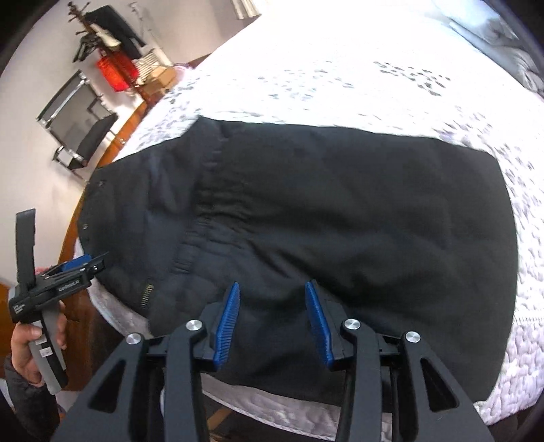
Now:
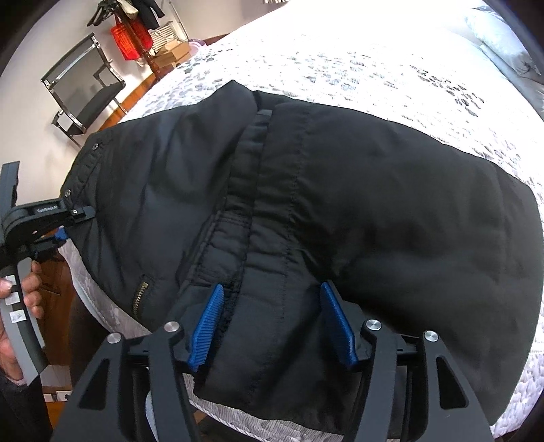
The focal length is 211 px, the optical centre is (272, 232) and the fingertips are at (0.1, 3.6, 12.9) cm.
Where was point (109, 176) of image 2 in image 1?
[114, 206]
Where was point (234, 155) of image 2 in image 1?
[204, 177]
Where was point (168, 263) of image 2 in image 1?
[164, 266]
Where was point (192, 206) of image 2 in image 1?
[180, 222]
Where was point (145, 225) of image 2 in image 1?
[147, 241]
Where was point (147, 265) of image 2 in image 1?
[151, 270]
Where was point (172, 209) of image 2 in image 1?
[165, 226]
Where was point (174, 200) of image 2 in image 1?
[166, 219]
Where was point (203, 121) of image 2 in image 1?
[181, 153]
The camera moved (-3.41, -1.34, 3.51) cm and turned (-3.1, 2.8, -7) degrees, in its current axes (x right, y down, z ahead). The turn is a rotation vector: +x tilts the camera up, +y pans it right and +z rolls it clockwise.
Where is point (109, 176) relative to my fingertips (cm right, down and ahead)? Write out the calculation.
Match in image 1: (114, 206)
Lens distortion: too large to triangulate
Depth by eye ≈ 15.9 cm
Right of the camera ≈ -16.2 cm
Down from the camera ≈ -5.6 cm
Offset = (right, down, depth) − fingertips = (-16.2, -5.6, 15.9) − (0.1, 3.6, 12.9) = (-16.3, -9.2, 3.0) cm
If I closed now, would that point be between the fingertips? no
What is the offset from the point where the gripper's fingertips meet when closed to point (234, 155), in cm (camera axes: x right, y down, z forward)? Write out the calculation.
Match in image 1: (204, 177)
Lens distortion: too large to triangulate
Depth by eye ≈ 13.9 cm
Right of the camera ≈ -2.6 cm
Down from the camera ≈ -5.4 cm
Offset = (right, down, depth) − fingertips = (-2.6, -5.4, 13.9) − (0.1, 3.6, 12.9) = (-2.7, -9.0, 1.0) cm
If I closed now, would that point be between the fingertips? no
